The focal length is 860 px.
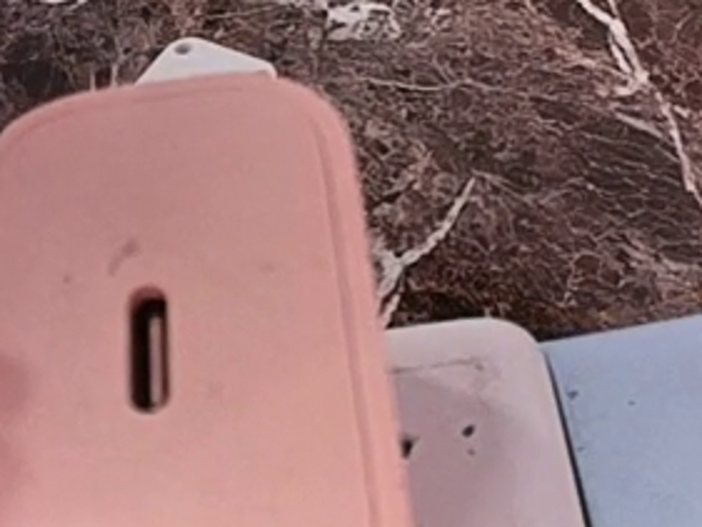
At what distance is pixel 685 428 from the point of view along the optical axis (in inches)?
3.64

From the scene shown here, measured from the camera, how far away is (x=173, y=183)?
62 mm

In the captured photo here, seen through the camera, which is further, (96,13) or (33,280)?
(96,13)

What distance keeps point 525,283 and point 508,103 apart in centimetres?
7.7

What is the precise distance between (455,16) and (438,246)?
108mm

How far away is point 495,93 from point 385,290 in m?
0.10

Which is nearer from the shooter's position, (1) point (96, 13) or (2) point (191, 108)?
(2) point (191, 108)

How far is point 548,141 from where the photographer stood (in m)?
0.33

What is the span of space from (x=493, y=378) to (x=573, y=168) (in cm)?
24.4

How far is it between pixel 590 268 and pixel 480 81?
3.58 inches

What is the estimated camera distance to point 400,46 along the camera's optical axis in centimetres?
35.0

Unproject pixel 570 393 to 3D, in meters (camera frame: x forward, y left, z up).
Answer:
(0.094, -0.025, -0.015)

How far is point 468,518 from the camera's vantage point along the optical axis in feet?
0.27

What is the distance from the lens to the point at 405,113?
0.34m

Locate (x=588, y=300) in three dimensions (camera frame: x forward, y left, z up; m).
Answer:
(0.298, -0.085, -0.013)

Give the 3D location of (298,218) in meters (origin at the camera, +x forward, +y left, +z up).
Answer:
(0.061, 0.004, 0.003)

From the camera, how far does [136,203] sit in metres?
0.06

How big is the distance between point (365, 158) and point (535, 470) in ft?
0.83

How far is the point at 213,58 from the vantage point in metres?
0.32

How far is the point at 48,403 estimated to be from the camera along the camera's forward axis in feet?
0.19
